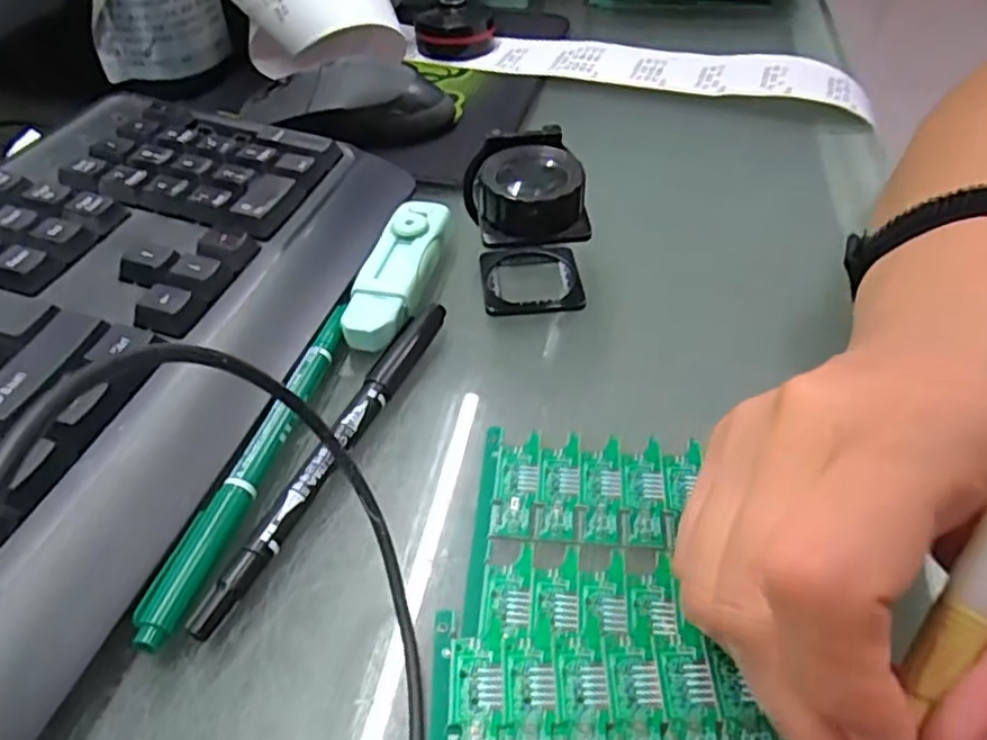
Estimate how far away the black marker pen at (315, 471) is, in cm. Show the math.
Edges: (438, 304), (195, 638)
Actual size across the view ≈ 13.4 cm
Size in pixels = √((438 - 195)² + (638 - 304)²) = 413 px
Focal length ≈ 710 px
Distance from the camera = focal length × actual size / size in pixels = 710 × 13.4 / 413 = 23.0 cm
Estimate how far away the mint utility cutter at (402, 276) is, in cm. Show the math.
Edges: (429, 201), (362, 352)
Actual size across the view ≈ 6.7 cm
Size in pixels = √((429 - 362)² + (352 - 201)²) = 165 px
Distance from the camera = focal length × actual size / size in pixels = 710 × 6.7 / 165 = 28.8 cm
